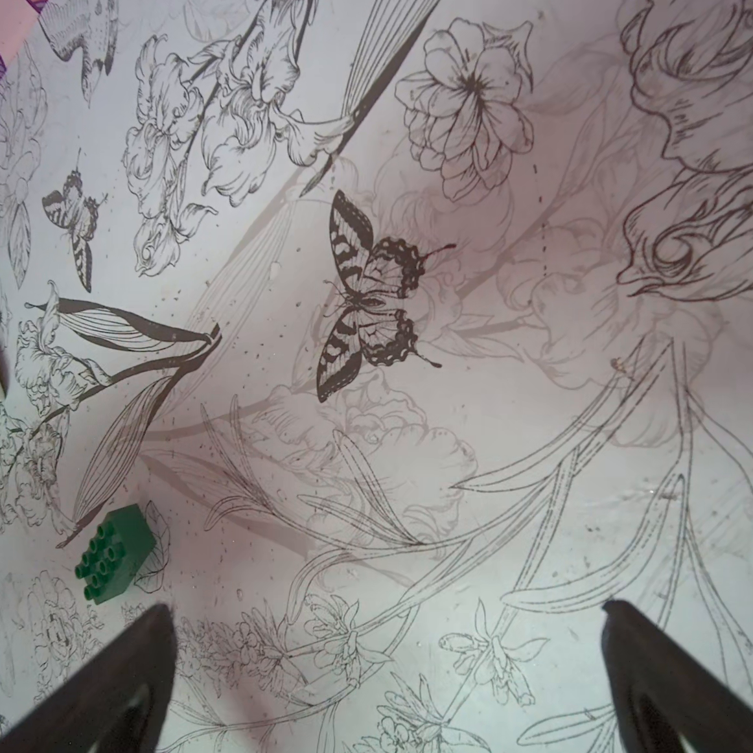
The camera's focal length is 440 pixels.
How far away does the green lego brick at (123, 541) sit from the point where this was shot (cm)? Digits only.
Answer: 28.5
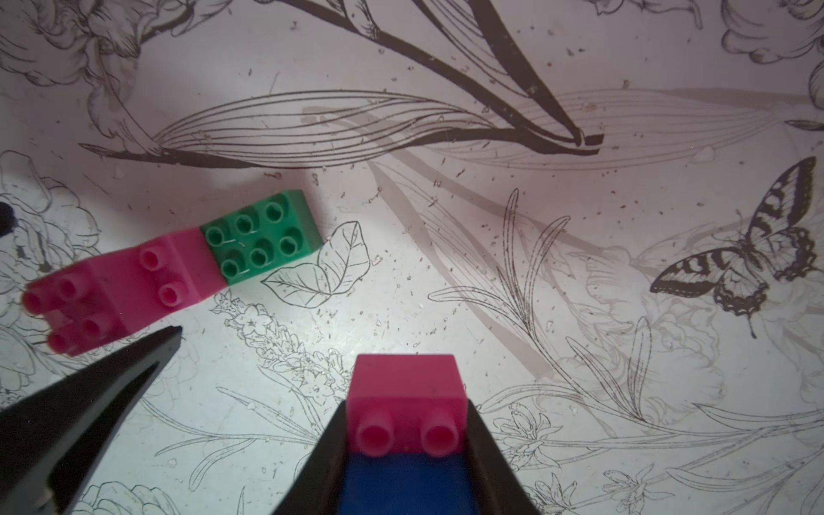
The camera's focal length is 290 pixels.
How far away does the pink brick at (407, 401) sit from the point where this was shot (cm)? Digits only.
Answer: 7.1
